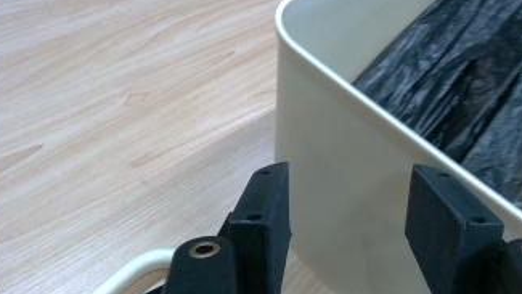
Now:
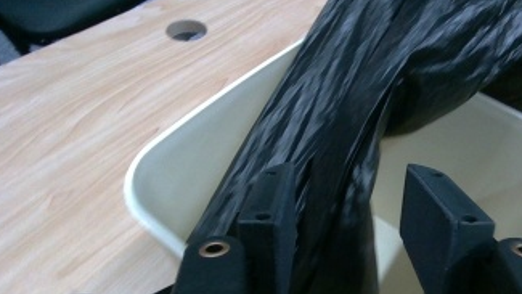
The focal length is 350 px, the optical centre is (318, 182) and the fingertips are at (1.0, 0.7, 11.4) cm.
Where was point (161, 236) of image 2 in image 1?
[320, 67]
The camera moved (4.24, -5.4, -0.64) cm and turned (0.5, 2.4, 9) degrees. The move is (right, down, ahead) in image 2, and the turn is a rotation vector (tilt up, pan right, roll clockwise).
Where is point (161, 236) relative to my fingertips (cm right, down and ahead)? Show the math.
Match in image 1: (320, 67)
Lens distortion: small
Without the rotation = (320, 67) rotated by (-0.5, -2.4, -9) degrees = (288, 72)
Parallax in y = 72 − 236 = -164 px
Pixels from centre = 72 − 182 = -110 px
Depth = (focal length × move down − pixels from centre × move ahead) ÷ parallax = (350 × (-5.4) − (-110) × (-0.64)) ÷ (-164) = (-1890 − 70.4) ÷ (-164) = -1960.4 ÷ (-164) = 12.0 cm
Right of the camera = (x − centre x) × depth ÷ focal length = (161 − 318) × 12.0 ÷ 350 = -5.4 cm
Down from the camera = (y − centre y) × depth ÷ focal length = (236 − 182) × 12.0 ÷ 350 = 1.9 cm
Offset = (right, down, depth) − fingertips = (-5.4, 1.9, 12.0) − (1.0, 0.7, 11.4) = (-6.4, 1.2, 0.6) cm
Between the fingers? no
